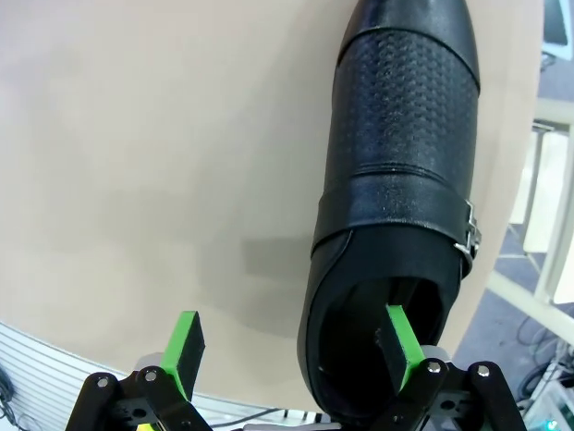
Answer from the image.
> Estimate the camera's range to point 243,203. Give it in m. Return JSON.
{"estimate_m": 0.214}
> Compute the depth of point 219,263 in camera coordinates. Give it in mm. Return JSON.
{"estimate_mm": 228}
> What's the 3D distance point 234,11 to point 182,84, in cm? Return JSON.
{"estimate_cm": 5.6}
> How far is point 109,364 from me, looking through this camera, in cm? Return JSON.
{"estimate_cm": 27.4}
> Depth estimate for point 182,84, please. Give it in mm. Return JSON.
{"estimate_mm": 192}
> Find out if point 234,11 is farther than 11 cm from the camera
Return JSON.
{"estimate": true}
